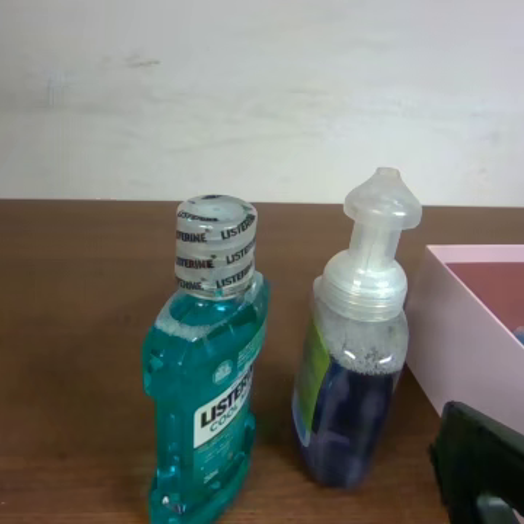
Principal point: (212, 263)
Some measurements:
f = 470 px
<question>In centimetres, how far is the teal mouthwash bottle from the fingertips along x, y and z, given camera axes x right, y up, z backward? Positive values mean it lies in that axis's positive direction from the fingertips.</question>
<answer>(-0.2, 0.4, -8.6)</answer>
